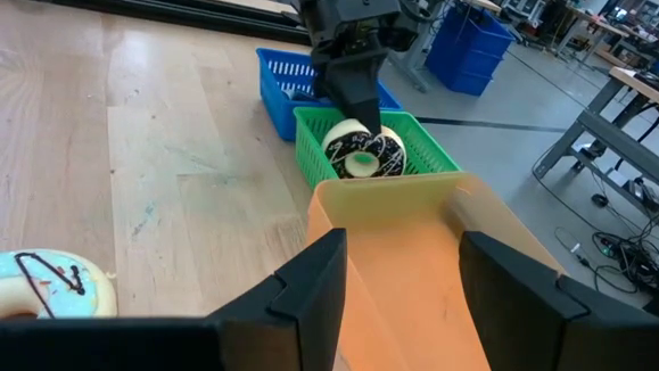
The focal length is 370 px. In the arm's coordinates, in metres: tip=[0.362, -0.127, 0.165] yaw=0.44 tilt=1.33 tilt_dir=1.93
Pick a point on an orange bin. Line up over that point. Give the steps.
Orange bin: pixel (408, 337)
Where the gripper would land: below the picture
Gap right in the picture ≈ 0.080 m
Gap up in the picture ≈ 0.080 m
Picture right, in the arm's axes = (cos(yaw), sin(yaw)) = (cos(0.44), sin(0.44)) = (0.905, 0.426)
Picture up, in the arm's axes = (-sin(yaw), cos(yaw)) = (-0.426, 0.905)
Move = gap right × picture right + gap up × picture up = 0.080 × (0.905, 0.426) + 0.080 × (-0.426, 0.905) = (0.038, 0.106) m
New position = tip + move = (0.362, -0.127) + (0.038, 0.106) = (0.400, -0.021) m
Length of the move = √(0.038² + 0.106²) = 0.113 m
Lined up to begin with (within 0.02 m)? 0.113 ≥ 0.02, so no
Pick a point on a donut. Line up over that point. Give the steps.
Donut: pixel (365, 155)
Where the gripper would land: below the picture
Gap right in the picture ≈ 0.022 m
Gap up in the picture ≈ 0.214 m
Picture right, in the arm's axes = (cos(yaw), sin(yaw)) = (cos(0.44), sin(0.44)) = (0.905, 0.426)
Picture up, in the arm's axes = (-sin(yaw), cos(yaw)) = (-0.426, 0.905)
Move = gap right × picture right + gap up × picture up = 0.022 × (0.905, 0.426) + 0.214 × (-0.426, 0.905) = (-0.071, 0.203) m
New position = tip + move = (0.362, -0.127) + (-0.071, 0.203) = (0.291, 0.076) m
Length of the move = √((-0.071)² + 0.203²) = 0.215 m
Lined up to begin with (within 0.02 m)? 0.215 ≥ 0.02, so no
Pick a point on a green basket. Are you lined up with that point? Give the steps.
Green basket: pixel (428, 159)
Where the gripper would land: below the picture
Gap right in the picture ≈ 0.101 m
Gap up in the picture ≈ 0.272 m
Picture right, in the arm's axes = (cos(yaw), sin(yaw)) = (cos(0.44), sin(0.44)) = (0.905, 0.426)
Picture up, in the arm's axes = (-sin(yaw), cos(yaw)) = (-0.426, 0.905)
Move = gap right × picture right + gap up × picture up = 0.101 × (0.905, 0.426) + 0.272 × (-0.426, 0.905) = (-0.024, 0.289) m
New position = tip + move = (0.362, -0.127) + (-0.024, 0.289) = (0.338, 0.162) m
Length of the move = √((-0.024)² + 0.289²) = 0.290 m
Lined up (within 0.02 m)? 0.290 ≥ 0.02, so no
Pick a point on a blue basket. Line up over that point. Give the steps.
Blue basket: pixel (287, 71)
Where the gripper would land: below the picture
Gap right in the picture ≈ -0.079 m
Gap up in the picture ≈ 0.371 m
Picture right, in the arm's axes = (cos(yaw), sin(yaw)) = (cos(0.44), sin(0.44)) = (0.905, 0.426)
Picture up, in the arm's axes = (-sin(yaw), cos(yaw)) = (-0.426, 0.905)
Move = gap right × picture right + gap up × picture up = -0.079 × (0.905, 0.426) + 0.371 × (-0.426, 0.905) = (-0.230, 0.302) m
New position = tip + move = (0.362, -0.127) + (-0.230, 0.302) = (0.132, 0.175) m
Length of the move = √((-0.230)² + 0.302²) = 0.380 m
Lined up to begin with (within 0.02 m)? 0.380 ≥ 0.02, so no
